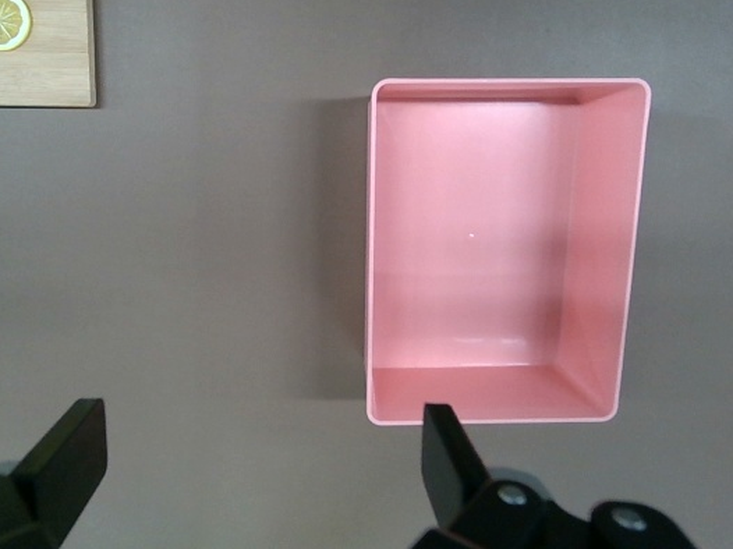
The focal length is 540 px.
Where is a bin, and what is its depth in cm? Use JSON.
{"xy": [503, 248], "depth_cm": 58.5}
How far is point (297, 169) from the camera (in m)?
0.569
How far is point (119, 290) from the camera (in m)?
0.590
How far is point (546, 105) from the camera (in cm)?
55.8
